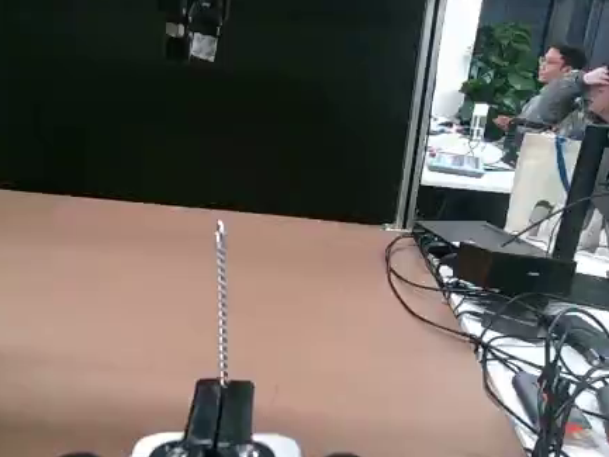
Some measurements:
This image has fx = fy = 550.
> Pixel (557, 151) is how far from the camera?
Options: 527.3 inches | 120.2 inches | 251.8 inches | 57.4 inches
57.4 inches
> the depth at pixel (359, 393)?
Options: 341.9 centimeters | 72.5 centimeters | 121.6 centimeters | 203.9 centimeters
72.5 centimeters
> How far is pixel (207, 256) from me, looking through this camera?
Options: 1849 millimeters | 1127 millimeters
1127 millimeters
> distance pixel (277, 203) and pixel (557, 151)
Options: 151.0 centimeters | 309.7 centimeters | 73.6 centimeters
73.6 centimeters
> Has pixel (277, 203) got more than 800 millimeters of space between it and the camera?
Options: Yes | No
Yes
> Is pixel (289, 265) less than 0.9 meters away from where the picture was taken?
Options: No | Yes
No
